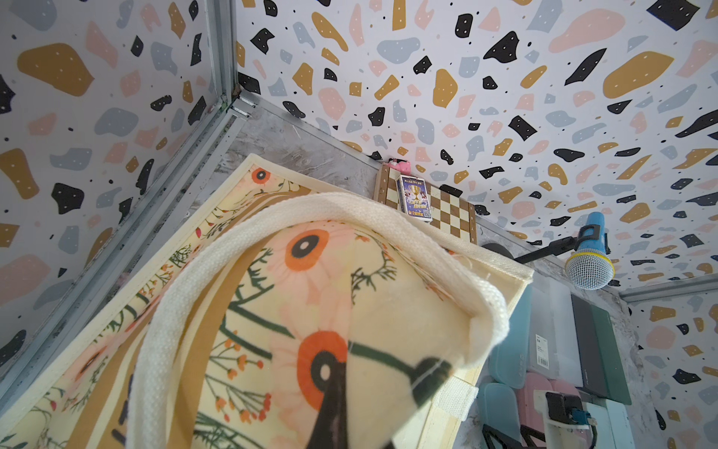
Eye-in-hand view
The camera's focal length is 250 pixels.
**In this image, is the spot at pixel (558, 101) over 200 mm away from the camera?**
Yes.

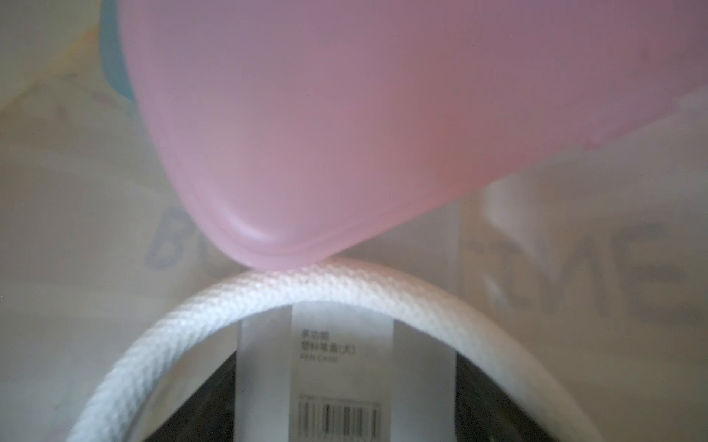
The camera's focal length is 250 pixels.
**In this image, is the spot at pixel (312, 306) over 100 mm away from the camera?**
No.

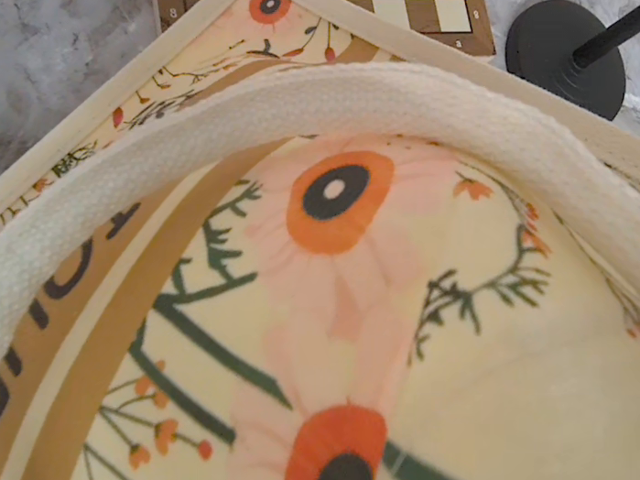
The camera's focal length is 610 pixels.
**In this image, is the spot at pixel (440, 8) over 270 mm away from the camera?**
Yes.

